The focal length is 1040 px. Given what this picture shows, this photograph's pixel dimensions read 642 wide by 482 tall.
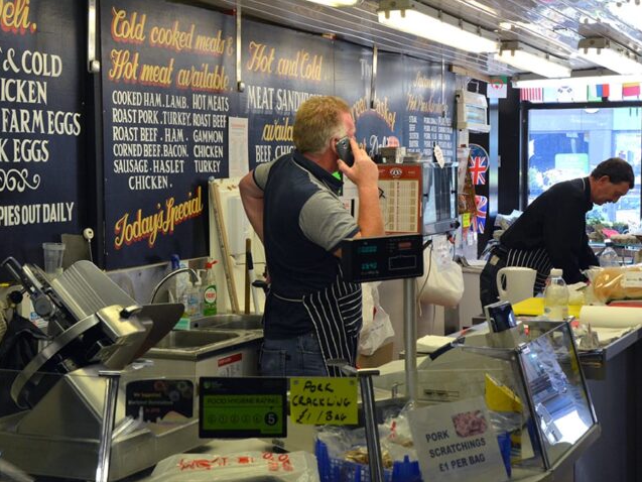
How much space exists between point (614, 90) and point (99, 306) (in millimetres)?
10872

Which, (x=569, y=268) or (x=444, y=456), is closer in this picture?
(x=444, y=456)

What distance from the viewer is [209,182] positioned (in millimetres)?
6580

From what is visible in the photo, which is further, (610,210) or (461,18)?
(610,210)

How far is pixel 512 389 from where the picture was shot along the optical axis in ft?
9.19

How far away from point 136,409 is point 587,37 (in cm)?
733

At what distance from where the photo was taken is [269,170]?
4.02 metres

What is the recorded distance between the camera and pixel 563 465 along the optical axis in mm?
2928

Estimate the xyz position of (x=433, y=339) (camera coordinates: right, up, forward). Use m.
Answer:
(0.45, -0.39, 4.20)

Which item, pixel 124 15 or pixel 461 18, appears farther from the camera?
pixel 461 18

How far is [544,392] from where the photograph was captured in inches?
119

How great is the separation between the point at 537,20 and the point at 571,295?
11.9 feet

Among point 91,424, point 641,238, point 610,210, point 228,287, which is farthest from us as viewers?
point 610,210

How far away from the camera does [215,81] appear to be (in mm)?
6621

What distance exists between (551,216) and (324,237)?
115 inches

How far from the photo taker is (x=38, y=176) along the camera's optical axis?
5.22 meters

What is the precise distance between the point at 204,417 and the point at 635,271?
3.50 metres

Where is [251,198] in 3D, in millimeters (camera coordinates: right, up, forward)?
(-285, 175, 4264)

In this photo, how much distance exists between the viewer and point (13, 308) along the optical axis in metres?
5.01

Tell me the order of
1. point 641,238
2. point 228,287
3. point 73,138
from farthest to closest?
point 641,238 > point 228,287 > point 73,138

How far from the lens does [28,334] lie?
9.56 ft

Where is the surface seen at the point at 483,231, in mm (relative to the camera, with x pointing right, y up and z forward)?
(1897, 112, 12234)

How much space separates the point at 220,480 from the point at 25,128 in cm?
313
